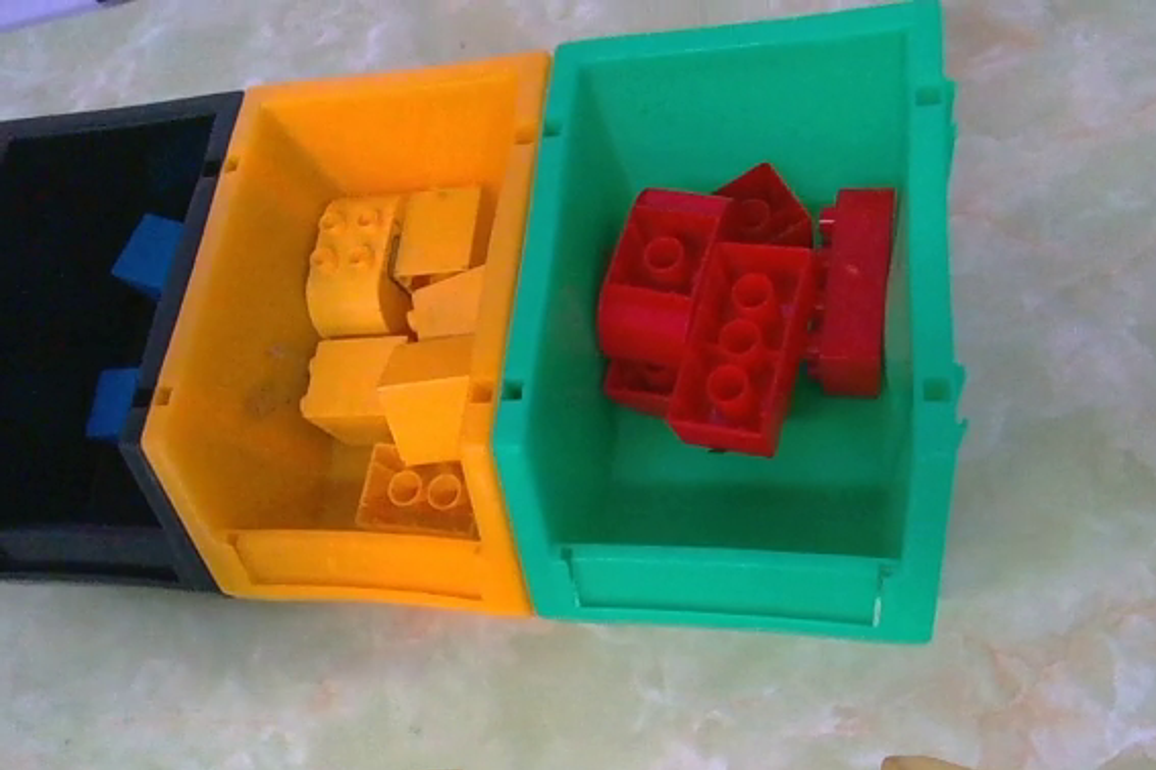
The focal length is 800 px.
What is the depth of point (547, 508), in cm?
23.2
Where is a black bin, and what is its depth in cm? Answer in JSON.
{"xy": [62, 553], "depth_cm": 30.0}
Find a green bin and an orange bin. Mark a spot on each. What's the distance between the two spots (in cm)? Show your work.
Green bin: pixel (714, 591), depth ≈ 23.4 cm
Orange bin: pixel (370, 573), depth ≈ 26.4 cm
Gap in the image plane ≈ 11.3 cm
Depth gap = 26.4 - 23.4 = 3.0 cm
Straight-line distance = sqrt(gap in the image plane^2 + depth gap^2) = sqrt(11.3^2 + 3.0^2) = 11.7 cm
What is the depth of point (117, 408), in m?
0.339
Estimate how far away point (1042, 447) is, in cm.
26.1
